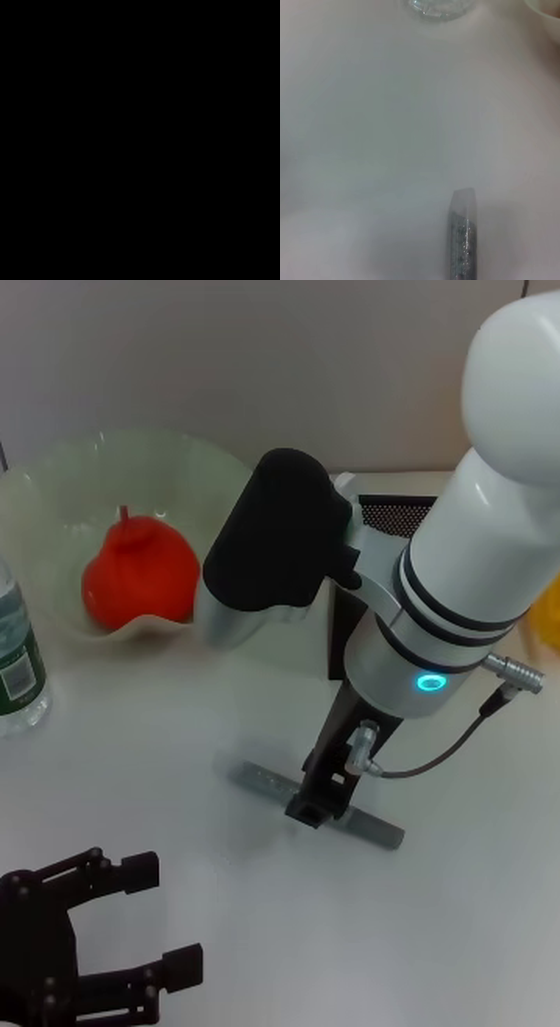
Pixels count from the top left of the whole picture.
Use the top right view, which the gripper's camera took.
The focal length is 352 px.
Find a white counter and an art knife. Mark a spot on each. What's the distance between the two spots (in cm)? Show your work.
White counter: pixel (350, 129), depth ≈ 23.1 cm
Art knife: pixel (462, 236), depth ≈ 20.2 cm
Offset across the image ≈ 9.0 cm
Depth offset = 23.1 - 20.2 = 2.9 cm
Straight-line distance = sqrt(offset across the image^2 + depth offset^2) = sqrt(9.0^2 + 2.9^2) = 9.5 cm
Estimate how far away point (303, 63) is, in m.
0.25
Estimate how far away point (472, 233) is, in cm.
20.3
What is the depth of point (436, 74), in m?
0.24
